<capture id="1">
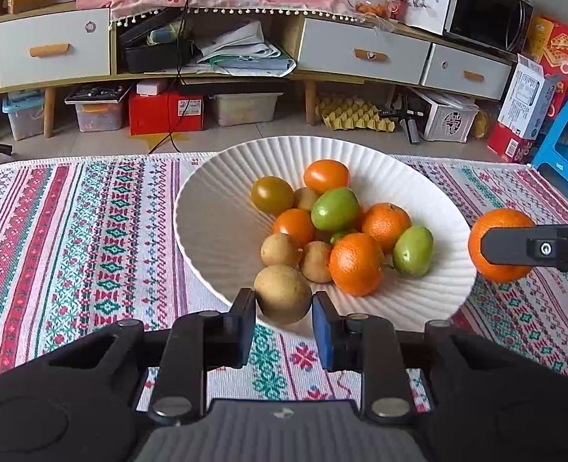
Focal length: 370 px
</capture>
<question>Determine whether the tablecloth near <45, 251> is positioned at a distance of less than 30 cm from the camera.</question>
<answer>yes</answer>
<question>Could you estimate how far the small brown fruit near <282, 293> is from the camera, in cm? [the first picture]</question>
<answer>15.0</answer>
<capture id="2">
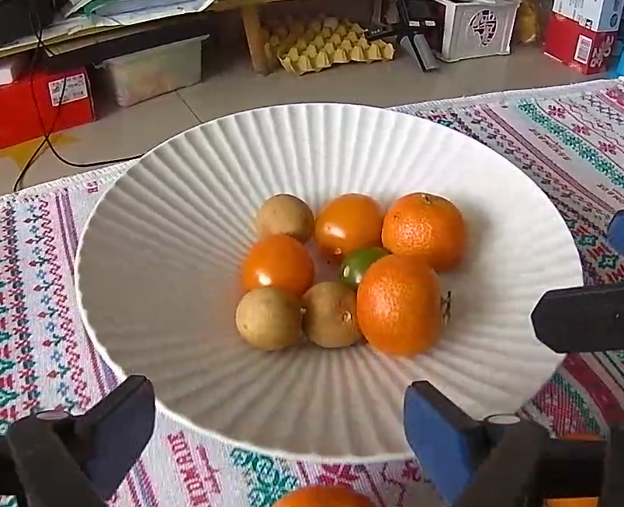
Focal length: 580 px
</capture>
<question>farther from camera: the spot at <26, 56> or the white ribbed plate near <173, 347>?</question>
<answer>spot at <26, 56></answer>
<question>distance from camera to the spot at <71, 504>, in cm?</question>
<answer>6.9</answer>
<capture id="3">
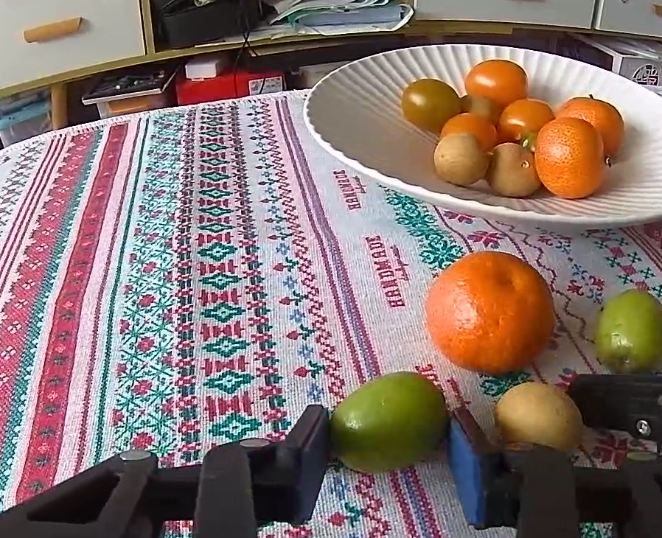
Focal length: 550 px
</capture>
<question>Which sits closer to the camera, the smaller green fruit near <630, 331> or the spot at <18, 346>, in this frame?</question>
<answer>smaller green fruit near <630, 331></answer>
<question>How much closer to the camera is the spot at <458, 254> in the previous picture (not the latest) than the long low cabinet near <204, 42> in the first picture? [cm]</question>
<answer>73.7</answer>
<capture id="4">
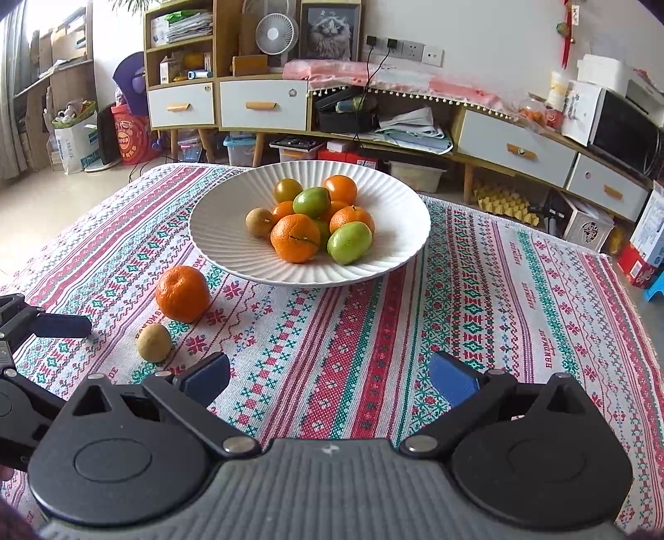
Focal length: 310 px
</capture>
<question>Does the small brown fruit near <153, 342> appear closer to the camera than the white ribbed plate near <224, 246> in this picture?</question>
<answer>yes</answer>
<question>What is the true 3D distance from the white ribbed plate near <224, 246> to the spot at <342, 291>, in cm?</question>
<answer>10.2</answer>
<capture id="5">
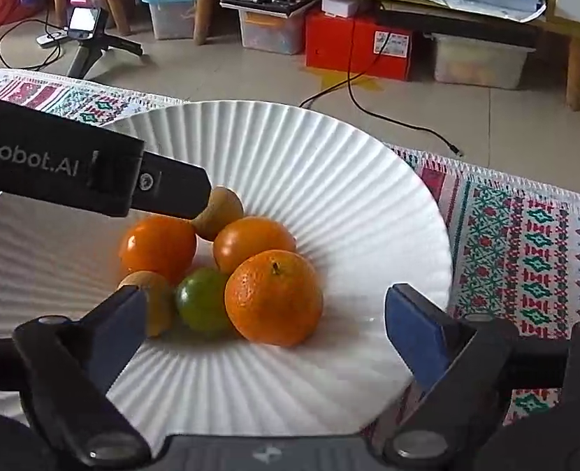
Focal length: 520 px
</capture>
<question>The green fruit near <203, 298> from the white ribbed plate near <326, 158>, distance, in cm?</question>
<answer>9.8</answer>
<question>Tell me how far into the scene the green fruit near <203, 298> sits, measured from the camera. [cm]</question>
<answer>20.5</answer>
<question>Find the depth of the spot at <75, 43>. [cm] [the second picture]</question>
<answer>91.8</answer>
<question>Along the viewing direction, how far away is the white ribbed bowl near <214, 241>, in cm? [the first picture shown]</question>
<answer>23.1</answer>
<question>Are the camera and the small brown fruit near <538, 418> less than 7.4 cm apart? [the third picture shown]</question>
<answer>no</answer>
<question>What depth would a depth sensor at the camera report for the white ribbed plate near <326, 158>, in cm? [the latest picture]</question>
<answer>25.8</answer>
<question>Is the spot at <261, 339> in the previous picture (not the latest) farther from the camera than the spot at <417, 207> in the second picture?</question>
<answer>no</answer>
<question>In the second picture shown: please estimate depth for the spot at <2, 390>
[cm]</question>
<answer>21.4</answer>
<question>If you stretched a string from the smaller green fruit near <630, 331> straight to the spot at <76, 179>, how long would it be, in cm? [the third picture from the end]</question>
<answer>30.1</answer>
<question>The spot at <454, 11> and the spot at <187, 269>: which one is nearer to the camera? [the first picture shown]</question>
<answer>spot at <187, 269></answer>
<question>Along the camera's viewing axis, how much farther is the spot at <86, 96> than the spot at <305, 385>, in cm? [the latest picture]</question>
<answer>19.0</answer>
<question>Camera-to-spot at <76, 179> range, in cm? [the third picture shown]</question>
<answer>30.5</answer>
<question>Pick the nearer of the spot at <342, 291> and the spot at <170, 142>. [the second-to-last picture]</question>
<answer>spot at <342, 291></answer>
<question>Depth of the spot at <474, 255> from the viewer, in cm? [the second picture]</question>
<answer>25.8</answer>
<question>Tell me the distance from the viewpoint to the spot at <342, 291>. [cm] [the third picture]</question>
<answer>21.6</answer>
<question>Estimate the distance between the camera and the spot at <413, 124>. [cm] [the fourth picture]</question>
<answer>96.6</answer>
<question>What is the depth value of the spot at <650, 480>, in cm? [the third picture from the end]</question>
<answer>7.7</answer>
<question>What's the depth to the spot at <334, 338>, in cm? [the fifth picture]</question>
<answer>19.5</answer>
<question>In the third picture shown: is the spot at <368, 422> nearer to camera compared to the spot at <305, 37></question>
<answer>yes</answer>
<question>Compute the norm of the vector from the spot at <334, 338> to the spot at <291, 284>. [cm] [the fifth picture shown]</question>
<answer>2.8</answer>
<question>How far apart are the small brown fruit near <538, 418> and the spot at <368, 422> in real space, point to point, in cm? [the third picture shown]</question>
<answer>4.7</answer>
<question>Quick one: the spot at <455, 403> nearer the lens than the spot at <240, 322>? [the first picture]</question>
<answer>yes</answer>
